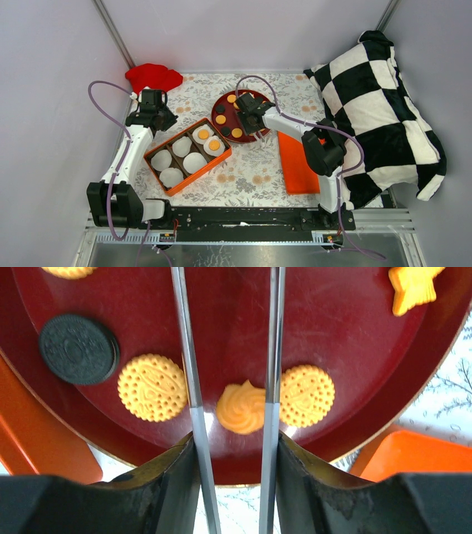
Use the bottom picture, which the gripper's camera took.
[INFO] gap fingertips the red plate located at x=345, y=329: 11.1 centimeters.
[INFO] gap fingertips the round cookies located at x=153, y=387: 6.8 centimeters.
